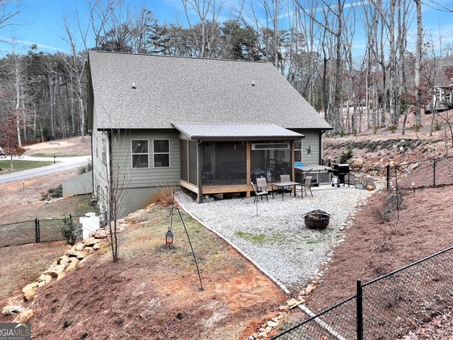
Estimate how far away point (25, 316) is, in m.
6.945
